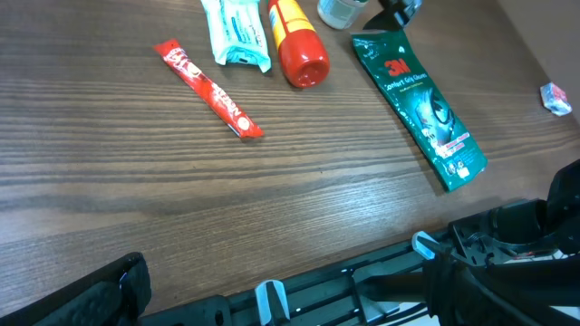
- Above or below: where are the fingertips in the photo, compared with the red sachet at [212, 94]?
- The fingertips appear below the red sachet at [212, 94] in the photo.
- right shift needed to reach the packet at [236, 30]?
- no
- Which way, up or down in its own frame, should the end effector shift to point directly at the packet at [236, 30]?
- It's up in the gripper's frame.
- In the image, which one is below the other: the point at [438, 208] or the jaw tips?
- The jaw tips appear below the point at [438, 208] in the image.
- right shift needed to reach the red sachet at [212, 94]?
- no
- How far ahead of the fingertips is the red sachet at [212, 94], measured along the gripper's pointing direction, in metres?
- Approximately 0.259 metres.
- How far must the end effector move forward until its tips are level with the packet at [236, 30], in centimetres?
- About 32.2 centimetres, forward only.
